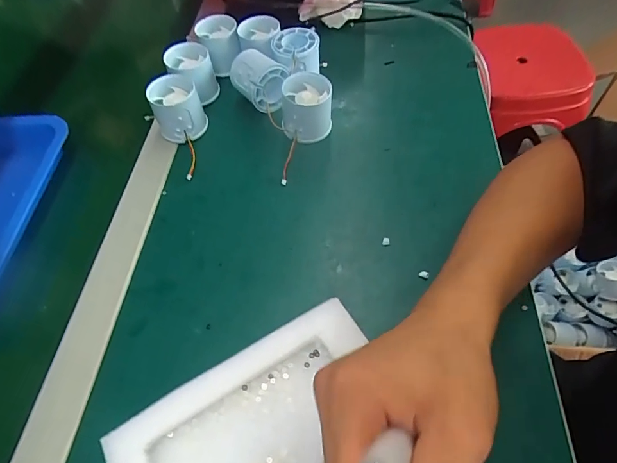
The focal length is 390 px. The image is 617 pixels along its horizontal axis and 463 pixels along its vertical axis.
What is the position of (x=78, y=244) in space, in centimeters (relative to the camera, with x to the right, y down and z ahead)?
(-77.0, 4.4, 131.8)

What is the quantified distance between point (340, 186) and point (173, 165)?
184mm

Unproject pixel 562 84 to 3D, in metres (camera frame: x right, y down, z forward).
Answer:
(0.633, -0.366, 0.979)

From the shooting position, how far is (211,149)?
437 mm

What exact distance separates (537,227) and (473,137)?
7.94 inches

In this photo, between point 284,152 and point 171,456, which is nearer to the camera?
point 171,456

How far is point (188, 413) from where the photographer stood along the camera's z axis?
10.79 inches

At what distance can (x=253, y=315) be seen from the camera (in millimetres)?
331

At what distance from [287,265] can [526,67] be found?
85.0cm

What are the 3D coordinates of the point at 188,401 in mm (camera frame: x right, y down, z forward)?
(-84, 119, 275)

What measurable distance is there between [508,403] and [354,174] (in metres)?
0.241

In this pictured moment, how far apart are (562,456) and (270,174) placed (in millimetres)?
337

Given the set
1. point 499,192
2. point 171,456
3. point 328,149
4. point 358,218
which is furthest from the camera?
point 328,149

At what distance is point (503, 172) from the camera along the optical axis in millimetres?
317

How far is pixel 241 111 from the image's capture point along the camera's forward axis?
463mm

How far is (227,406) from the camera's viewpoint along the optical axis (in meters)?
0.279

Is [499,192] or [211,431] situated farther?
[499,192]

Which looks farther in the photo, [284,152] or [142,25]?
[142,25]

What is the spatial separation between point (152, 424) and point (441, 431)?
0.648 feet

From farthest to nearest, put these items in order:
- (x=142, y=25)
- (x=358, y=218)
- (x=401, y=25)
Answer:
(x=142, y=25) > (x=401, y=25) > (x=358, y=218)

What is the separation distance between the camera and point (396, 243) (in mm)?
356

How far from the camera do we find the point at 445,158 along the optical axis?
0.417 metres

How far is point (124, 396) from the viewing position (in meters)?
0.301
